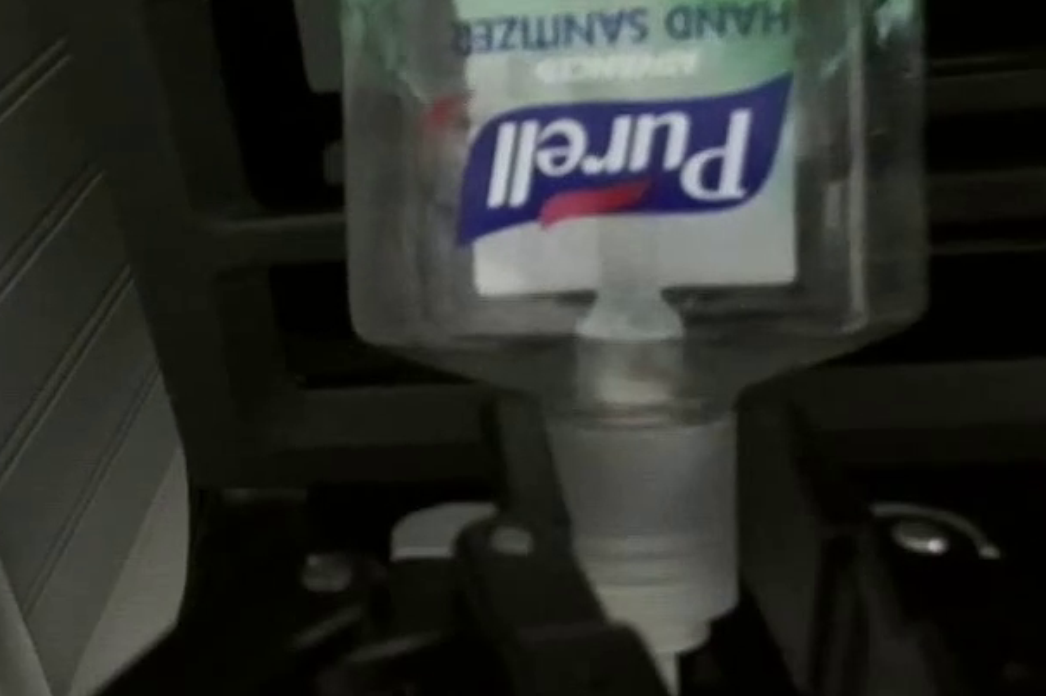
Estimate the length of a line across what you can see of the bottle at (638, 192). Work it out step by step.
Real size ~ 6.8 cm
Endpoints: (347, 195), (921, 190)
Size in pixels = sqrt((921 - 347)**2 + (195 - 190)**2) = 574 px
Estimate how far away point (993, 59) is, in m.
0.207
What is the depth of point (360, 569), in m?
0.120
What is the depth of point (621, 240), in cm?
14.2
